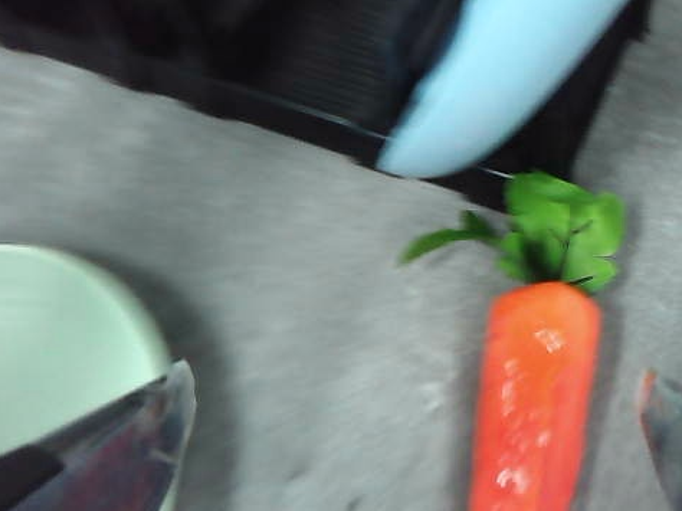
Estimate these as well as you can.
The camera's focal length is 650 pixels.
[INFO] remaining end effector advance to the carrot at x=544, y=324: 6.9 cm
[INFO] left/right shift for the carrot at x=544, y=324: right by 4.0 cm
